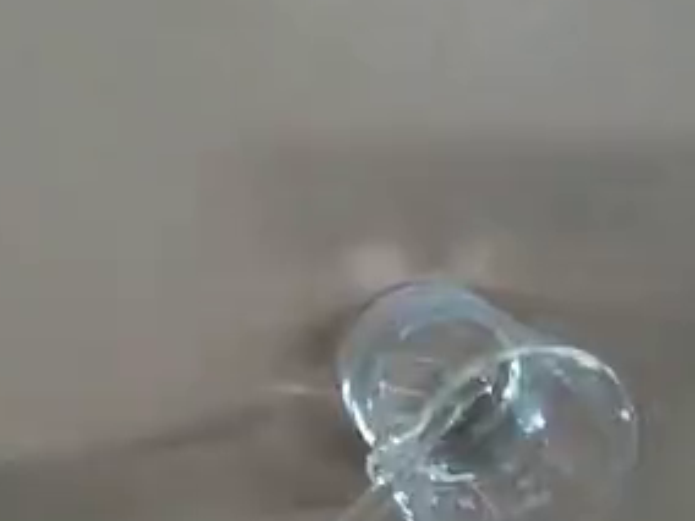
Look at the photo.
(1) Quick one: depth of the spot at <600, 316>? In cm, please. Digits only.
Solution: 29.2
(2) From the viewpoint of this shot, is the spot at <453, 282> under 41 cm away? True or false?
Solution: True.
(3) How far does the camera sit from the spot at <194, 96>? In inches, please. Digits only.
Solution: 9.7
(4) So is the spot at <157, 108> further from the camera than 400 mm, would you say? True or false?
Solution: False.
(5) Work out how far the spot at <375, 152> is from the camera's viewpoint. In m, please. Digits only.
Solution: 0.262
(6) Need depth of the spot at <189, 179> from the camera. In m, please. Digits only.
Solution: 0.251
